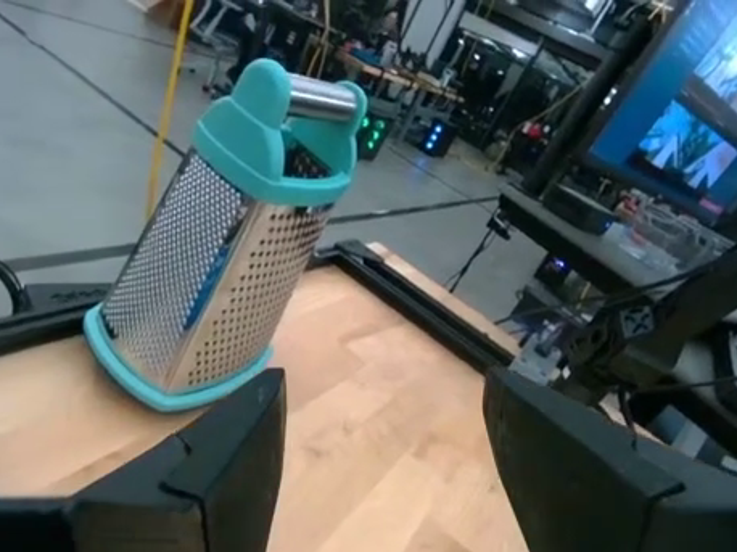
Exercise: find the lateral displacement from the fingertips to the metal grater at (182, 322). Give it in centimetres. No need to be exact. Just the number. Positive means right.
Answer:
-12
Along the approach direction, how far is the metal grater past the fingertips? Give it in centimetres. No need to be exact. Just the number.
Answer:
23
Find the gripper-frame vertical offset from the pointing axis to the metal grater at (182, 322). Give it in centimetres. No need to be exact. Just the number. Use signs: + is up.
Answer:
-8
